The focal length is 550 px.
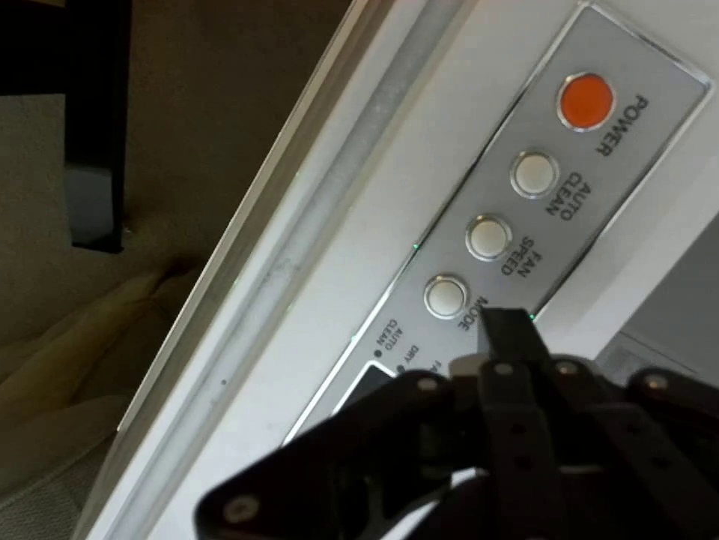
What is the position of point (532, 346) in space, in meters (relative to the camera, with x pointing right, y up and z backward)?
(0.044, -0.020, -0.138)

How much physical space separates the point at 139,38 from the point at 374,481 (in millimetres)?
1017

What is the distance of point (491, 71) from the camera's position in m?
0.168

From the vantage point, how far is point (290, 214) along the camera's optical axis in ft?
0.668

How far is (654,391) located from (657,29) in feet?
0.356

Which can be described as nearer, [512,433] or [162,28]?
[512,433]

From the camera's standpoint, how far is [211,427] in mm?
231

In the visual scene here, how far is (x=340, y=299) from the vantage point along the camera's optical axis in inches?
7.82

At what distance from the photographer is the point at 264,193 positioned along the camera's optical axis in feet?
0.999

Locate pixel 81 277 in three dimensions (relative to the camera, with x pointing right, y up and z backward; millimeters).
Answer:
(-531, -14, -1108)

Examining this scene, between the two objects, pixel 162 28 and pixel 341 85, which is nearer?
pixel 341 85

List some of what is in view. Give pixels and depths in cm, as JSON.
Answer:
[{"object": "orange power button", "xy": [585, 101], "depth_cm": 16.4}]

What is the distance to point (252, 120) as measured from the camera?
0.985 meters

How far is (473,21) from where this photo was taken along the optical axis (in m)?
0.165

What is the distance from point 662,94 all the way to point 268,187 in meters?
0.198

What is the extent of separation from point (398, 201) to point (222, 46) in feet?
2.859

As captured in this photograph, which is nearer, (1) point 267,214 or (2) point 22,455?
(1) point 267,214

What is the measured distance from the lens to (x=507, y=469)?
0.281ft
